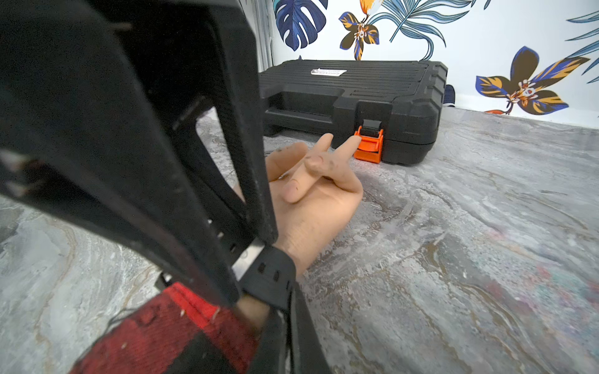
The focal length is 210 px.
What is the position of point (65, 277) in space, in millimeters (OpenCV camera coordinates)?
(-211, 83, 196)

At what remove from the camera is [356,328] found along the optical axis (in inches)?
5.88

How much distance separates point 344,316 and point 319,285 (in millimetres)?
28

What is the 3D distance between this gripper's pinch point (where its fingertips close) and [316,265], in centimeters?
9.7

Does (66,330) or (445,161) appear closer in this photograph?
(66,330)

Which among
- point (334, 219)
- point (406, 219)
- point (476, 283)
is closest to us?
point (334, 219)

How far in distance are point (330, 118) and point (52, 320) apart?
34.6 cm

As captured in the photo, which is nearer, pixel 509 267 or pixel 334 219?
pixel 334 219

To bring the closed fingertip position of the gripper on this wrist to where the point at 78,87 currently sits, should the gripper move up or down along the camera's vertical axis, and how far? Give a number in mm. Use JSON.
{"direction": "up", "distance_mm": 67}

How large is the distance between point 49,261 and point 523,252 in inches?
17.86

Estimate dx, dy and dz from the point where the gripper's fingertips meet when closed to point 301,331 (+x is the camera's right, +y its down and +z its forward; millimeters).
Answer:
(3, -5, -27)

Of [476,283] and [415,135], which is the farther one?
[415,135]

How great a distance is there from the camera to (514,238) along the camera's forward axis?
19.7cm

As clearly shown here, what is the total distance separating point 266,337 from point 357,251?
0.149 m

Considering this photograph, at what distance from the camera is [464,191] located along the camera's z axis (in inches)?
9.82

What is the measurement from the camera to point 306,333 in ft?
0.222

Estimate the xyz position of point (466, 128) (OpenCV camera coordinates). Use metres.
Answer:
(0.313, -0.091, 0.371)

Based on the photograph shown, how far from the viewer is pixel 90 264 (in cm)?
20.5

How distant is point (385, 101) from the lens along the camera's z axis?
26.4cm

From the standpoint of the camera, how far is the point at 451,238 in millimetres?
201

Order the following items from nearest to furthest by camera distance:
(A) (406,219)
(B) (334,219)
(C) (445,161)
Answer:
(B) (334,219) → (A) (406,219) → (C) (445,161)

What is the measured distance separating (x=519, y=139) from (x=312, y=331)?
45.8 cm

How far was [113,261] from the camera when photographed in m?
0.205

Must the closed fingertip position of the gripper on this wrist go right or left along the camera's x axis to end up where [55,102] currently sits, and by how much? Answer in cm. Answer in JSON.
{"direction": "left", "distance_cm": 4.1}

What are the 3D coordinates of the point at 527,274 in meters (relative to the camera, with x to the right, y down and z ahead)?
(0.194, 0.070, 0.171)

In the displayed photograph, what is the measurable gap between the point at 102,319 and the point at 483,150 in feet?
1.592

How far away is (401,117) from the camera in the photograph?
0.252 metres
